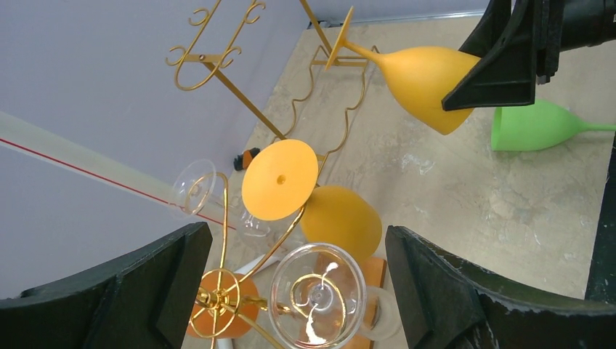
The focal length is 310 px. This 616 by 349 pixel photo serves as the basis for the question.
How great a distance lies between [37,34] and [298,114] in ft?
1.596

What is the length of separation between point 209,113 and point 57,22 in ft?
0.984

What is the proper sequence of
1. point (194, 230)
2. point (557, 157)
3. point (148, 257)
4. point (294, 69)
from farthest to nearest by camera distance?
point (294, 69), point (557, 157), point (194, 230), point (148, 257)

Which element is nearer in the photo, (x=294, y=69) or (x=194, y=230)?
(x=194, y=230)

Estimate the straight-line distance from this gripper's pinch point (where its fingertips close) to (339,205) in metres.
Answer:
0.182

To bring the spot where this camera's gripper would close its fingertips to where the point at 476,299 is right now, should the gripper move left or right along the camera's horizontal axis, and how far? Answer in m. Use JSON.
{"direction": "right", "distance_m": 0.044}

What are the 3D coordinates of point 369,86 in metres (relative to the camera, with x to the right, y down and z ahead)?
(0.127, -0.205, 0.701)

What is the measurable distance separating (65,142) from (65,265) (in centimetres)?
38.2

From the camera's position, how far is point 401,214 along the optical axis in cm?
55.2

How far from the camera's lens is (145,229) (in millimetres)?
642

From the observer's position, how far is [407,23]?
0.731 m

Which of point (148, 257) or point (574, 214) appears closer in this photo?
point (148, 257)

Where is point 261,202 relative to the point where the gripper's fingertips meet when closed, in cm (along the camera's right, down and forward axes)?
(-3.5, -0.3, 11.4)

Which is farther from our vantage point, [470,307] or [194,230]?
[194,230]

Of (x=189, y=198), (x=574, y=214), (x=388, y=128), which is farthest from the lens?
(x=388, y=128)

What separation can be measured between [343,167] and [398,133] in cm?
12.9

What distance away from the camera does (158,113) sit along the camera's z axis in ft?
2.029

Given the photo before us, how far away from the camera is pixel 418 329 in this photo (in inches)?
4.07

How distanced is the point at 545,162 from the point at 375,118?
12.11 inches

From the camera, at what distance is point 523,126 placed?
1.468 feet

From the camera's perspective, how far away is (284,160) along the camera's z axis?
10.70 inches

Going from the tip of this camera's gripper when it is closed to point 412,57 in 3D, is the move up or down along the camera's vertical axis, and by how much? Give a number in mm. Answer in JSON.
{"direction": "up", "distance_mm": 154}

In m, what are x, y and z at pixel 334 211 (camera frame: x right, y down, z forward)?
(0.022, 0.036, 0.321)

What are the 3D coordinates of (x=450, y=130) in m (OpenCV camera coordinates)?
(0.162, -0.055, 0.367)

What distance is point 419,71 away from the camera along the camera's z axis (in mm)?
333

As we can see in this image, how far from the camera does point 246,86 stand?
30.70 inches

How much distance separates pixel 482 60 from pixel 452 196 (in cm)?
27.9
